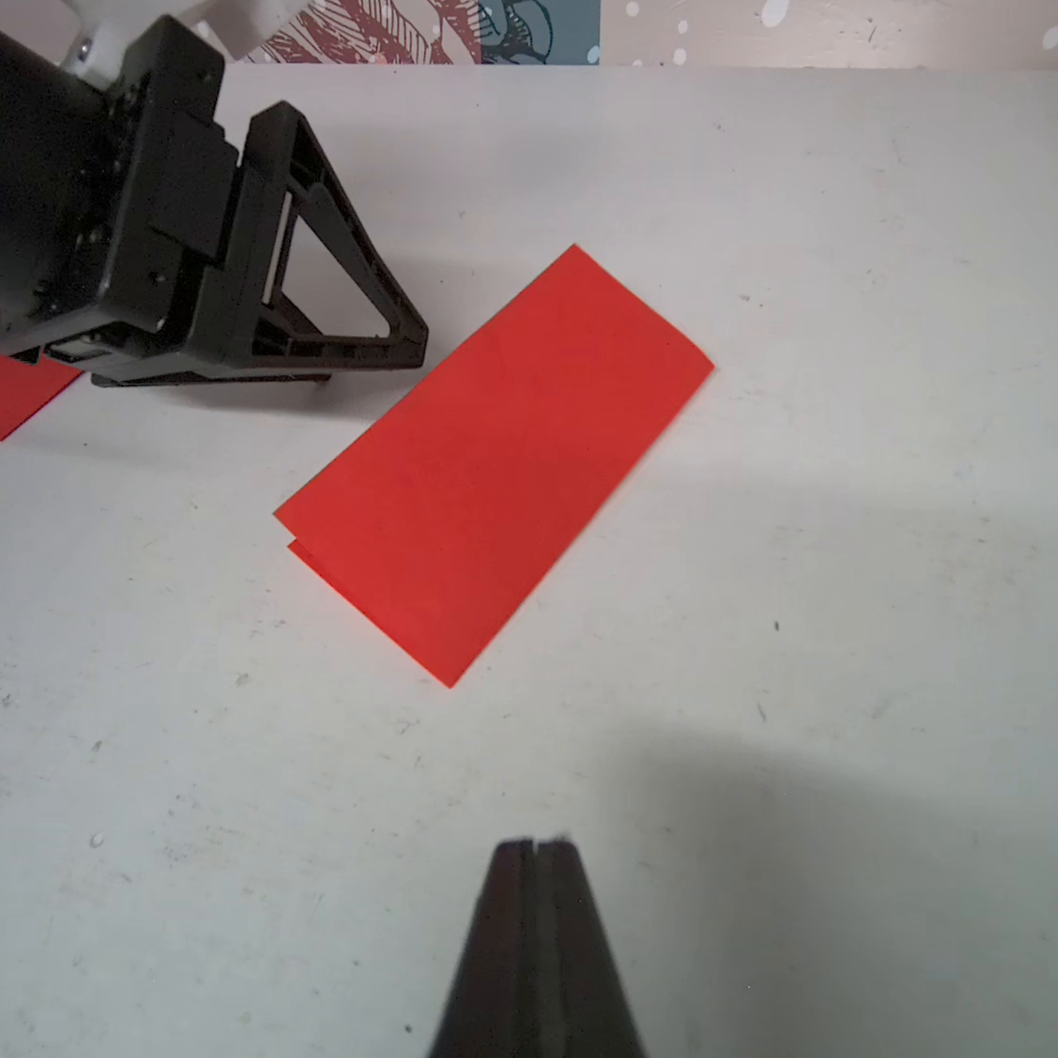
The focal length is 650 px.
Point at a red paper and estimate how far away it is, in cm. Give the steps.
Position in the image: (454, 502)
Edges: (419, 383), (583, 527)
Size in pixels = √((583 - 419)² + (527 - 383)²) = 218 px
Physical size ≈ 7.3 cm
Depth = focal length · physical size / size in pixels = 650 · 7.3 / 218 = 21.8 cm
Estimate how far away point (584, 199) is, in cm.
32.6
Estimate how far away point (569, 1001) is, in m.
0.07
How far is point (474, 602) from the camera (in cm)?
19.5
